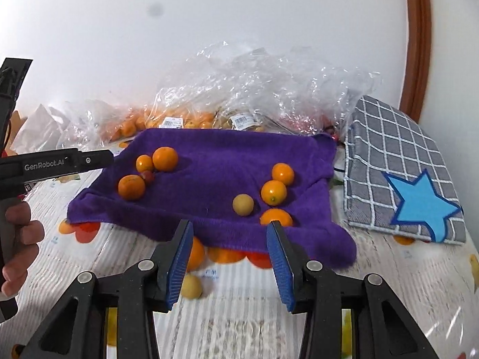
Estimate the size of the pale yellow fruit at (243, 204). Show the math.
True size ~ 2.7 cm
Edges: (235, 212), (251, 197)
Apparent size = sqrt((251 - 235)**2 + (212 - 197)**2) = 22 px
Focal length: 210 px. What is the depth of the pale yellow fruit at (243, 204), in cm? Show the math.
Depth = focal length * true size / apparent size = 210 * 2.7 / 22 = 25.8 cm
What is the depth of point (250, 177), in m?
0.32
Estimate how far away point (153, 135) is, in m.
0.40
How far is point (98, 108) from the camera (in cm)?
40.5
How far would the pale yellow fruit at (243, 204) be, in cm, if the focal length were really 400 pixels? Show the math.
Depth = focal length * true size / apparent size = 400 * 2.7 / 22 = 49.1 cm
